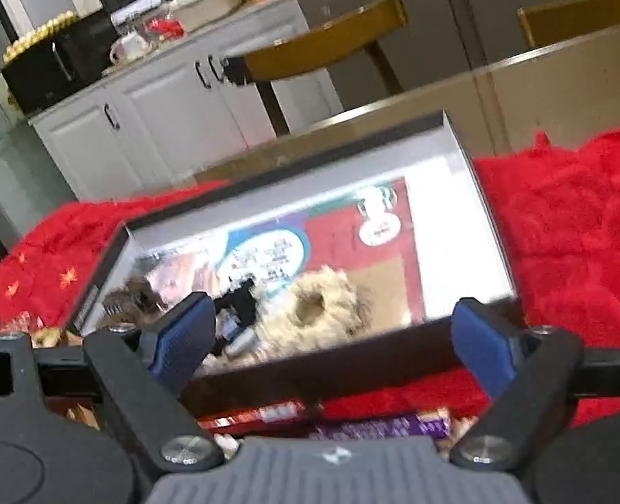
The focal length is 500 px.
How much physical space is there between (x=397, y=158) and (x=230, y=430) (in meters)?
0.254

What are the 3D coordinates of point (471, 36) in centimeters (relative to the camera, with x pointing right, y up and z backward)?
(46.1, 60.5, -131.5)

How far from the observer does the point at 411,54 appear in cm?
136.6

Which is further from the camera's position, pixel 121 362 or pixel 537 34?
pixel 537 34

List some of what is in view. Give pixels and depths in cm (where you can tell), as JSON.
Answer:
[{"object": "red bar", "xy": [263, 413], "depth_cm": 25.6}, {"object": "box", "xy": [489, 210]}]

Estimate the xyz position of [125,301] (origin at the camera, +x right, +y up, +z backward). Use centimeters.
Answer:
(-13.9, -4.0, -37.0)

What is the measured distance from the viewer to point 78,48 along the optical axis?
6.090 ft

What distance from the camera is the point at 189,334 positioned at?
0.386 feet

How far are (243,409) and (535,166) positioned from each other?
0.842 feet

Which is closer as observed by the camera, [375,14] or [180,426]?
[180,426]

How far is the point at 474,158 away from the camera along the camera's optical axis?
39.0 centimetres

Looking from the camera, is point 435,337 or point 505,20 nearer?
point 435,337

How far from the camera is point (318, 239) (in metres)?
0.388

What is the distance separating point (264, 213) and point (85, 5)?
2.233 m

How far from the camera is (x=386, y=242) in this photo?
0.348 meters

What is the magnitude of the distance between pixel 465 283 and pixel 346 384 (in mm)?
90

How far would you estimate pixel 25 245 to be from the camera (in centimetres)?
68.9

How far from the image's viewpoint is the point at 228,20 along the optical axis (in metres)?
1.707
